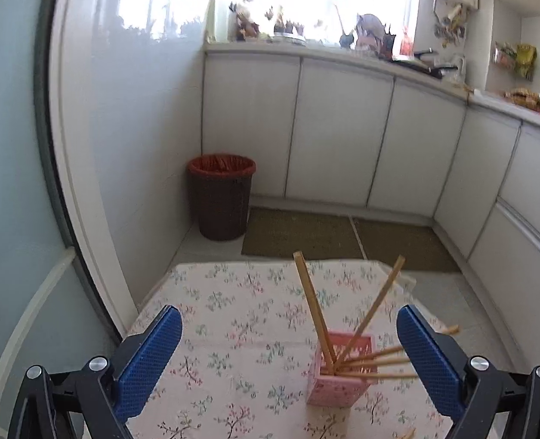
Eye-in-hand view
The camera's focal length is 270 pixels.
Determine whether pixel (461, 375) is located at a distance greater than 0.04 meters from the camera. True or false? true
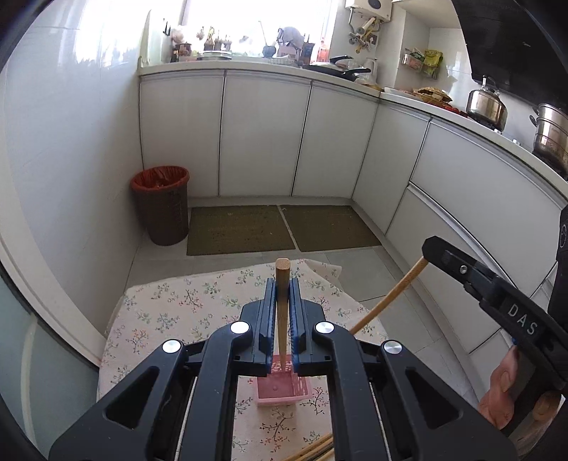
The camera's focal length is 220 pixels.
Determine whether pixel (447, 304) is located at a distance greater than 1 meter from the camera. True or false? false
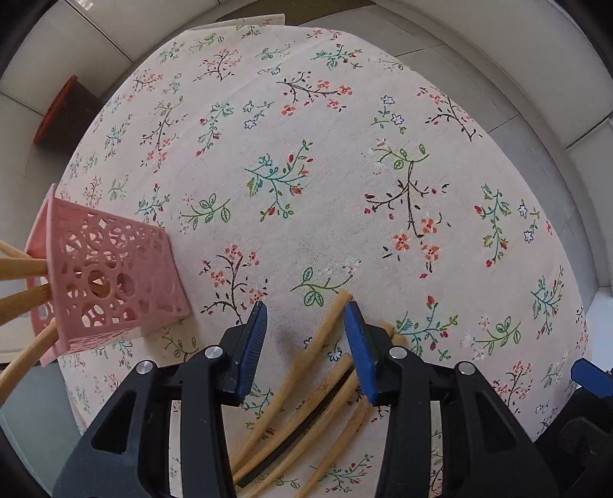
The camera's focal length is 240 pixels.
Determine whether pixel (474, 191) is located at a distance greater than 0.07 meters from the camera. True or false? true
